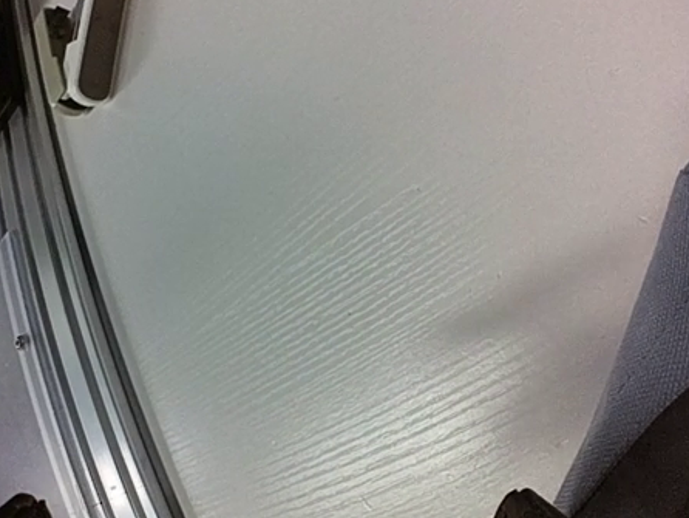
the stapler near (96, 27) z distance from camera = 11.4 inches
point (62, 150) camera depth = 13.0 inches
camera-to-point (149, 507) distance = 10.0 inches
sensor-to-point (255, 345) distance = 9.4 inches
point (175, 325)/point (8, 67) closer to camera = point (175, 325)
